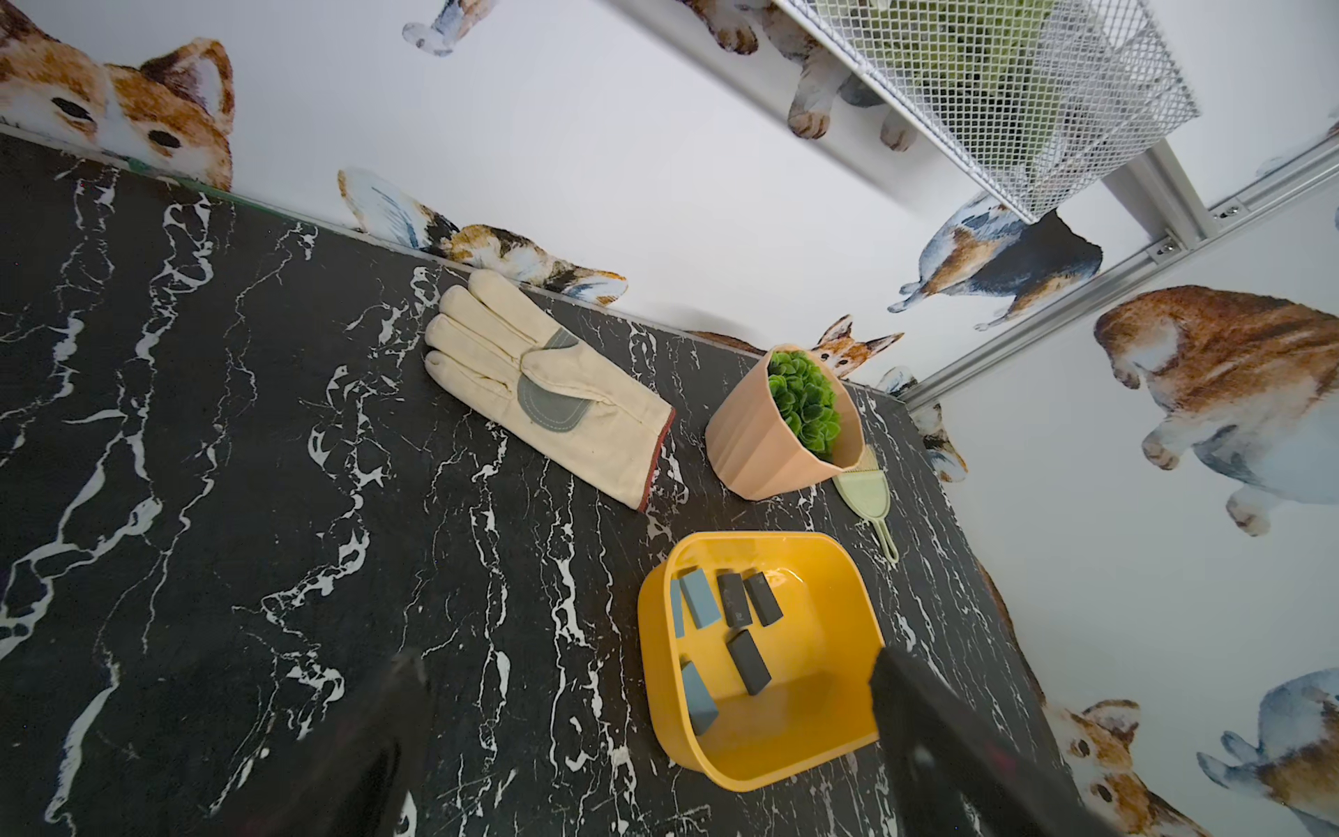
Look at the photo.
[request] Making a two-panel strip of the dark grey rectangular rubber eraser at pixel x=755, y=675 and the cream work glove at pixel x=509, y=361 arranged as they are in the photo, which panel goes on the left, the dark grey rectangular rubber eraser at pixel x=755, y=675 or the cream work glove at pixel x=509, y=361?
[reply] the cream work glove
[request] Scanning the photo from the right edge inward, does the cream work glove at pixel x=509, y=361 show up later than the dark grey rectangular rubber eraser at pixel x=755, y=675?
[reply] yes
